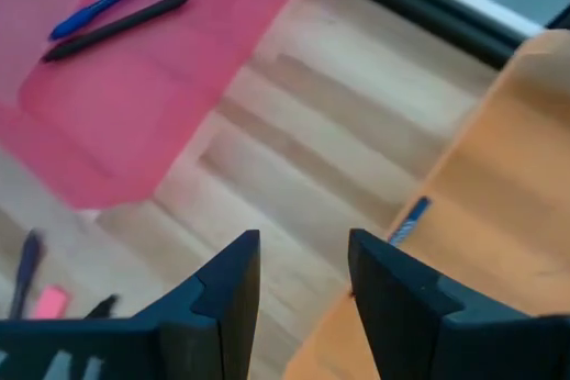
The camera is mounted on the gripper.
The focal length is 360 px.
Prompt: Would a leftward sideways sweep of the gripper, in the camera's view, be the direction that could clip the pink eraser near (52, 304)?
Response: Yes

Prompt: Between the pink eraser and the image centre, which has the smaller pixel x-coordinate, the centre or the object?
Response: The object

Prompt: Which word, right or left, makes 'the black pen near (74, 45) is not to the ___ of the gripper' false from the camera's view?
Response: Left

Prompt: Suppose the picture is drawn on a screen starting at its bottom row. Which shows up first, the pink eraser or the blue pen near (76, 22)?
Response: The pink eraser

